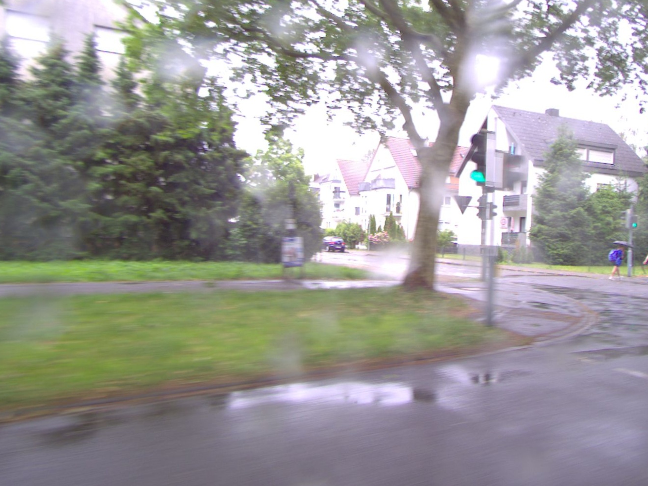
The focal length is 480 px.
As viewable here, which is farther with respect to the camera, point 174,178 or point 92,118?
point 174,178

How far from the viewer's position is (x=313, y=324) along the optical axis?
692cm

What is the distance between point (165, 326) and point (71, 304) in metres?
2.39

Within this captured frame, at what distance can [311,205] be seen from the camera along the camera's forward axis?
23.7 meters

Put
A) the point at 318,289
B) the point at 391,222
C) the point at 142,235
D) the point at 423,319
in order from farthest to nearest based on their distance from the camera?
the point at 391,222 → the point at 142,235 → the point at 318,289 → the point at 423,319

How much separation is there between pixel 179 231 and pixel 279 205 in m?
4.71

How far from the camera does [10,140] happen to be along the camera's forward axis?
20470 millimetres

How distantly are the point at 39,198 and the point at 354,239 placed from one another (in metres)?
34.3

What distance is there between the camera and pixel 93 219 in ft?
70.0

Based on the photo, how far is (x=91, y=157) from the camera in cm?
2214

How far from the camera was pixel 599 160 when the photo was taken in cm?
3736

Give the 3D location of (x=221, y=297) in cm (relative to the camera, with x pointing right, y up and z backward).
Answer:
(-188, -97, -918)

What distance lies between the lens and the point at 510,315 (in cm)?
878

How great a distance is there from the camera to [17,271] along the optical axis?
1331cm

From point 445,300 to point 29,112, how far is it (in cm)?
1953

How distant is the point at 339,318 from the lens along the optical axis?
736 centimetres

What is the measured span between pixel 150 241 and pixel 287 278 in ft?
38.2

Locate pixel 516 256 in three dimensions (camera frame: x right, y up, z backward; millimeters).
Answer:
(12993, -889, -31406)

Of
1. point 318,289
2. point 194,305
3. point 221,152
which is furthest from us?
point 221,152

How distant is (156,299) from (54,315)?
155cm

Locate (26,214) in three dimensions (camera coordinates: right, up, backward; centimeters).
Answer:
(-1194, 110, -2068)

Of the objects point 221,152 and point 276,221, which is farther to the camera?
point 221,152

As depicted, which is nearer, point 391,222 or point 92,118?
point 92,118
